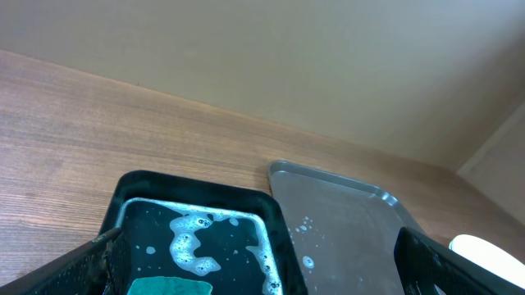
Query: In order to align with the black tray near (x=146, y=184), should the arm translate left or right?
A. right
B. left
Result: B. left
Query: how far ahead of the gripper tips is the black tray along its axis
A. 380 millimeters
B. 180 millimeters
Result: B. 180 millimeters
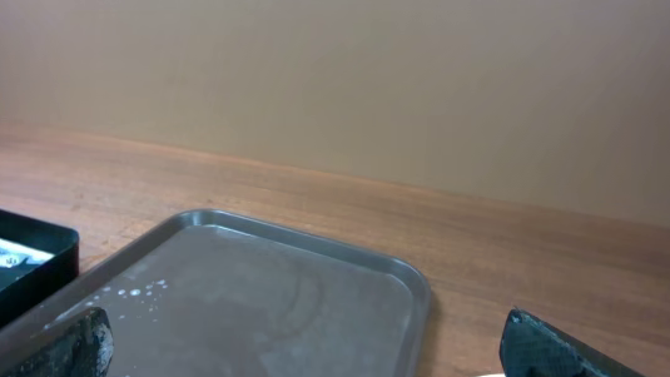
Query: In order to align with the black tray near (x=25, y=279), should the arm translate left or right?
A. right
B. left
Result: B. left
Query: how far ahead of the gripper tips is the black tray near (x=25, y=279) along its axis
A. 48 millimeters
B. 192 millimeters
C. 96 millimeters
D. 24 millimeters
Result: B. 192 millimeters
